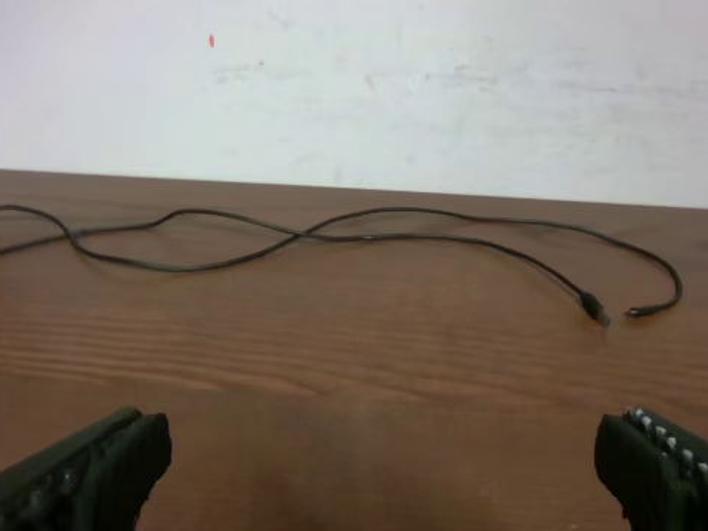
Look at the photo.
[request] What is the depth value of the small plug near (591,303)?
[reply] 40.6 centimetres from the camera.
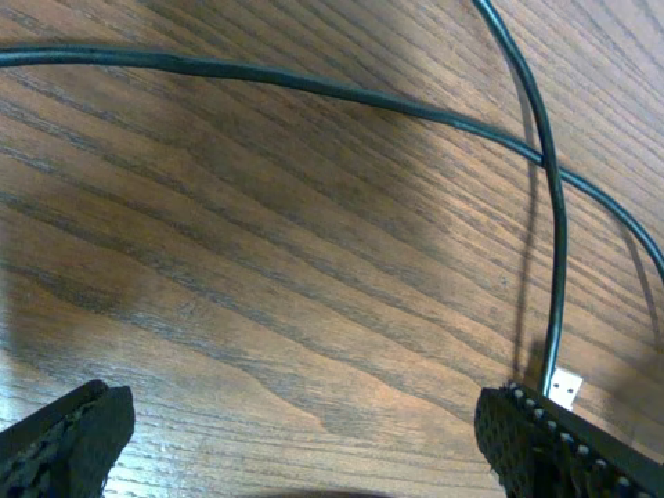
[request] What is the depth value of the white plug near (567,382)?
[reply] 20.1 centimetres from the camera.
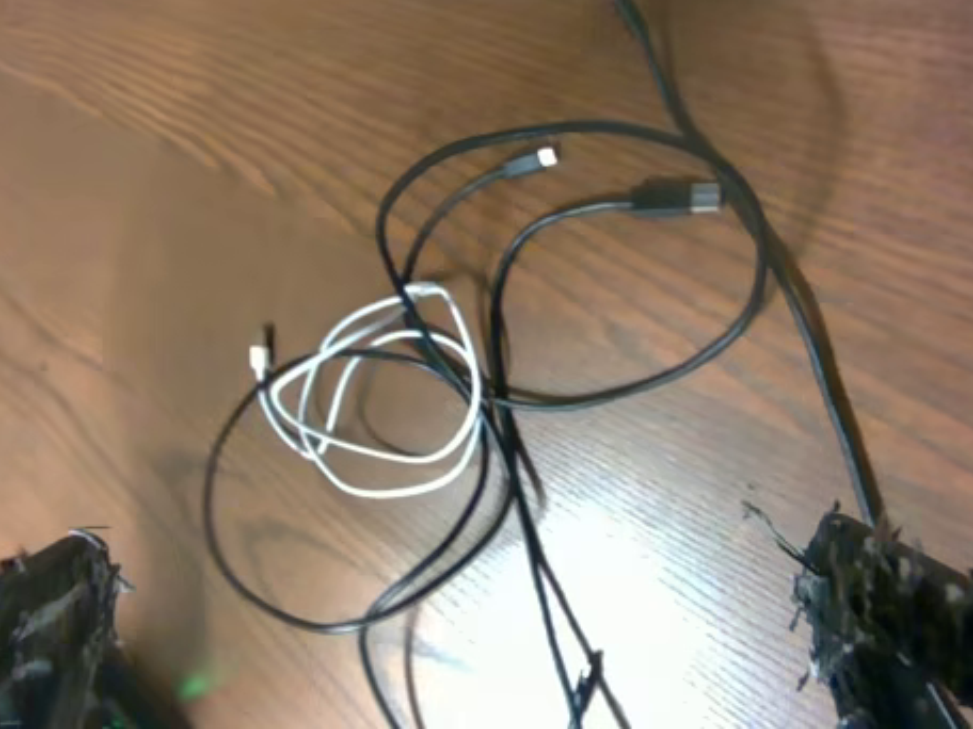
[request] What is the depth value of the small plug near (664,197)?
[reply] 32.5 centimetres from the camera.
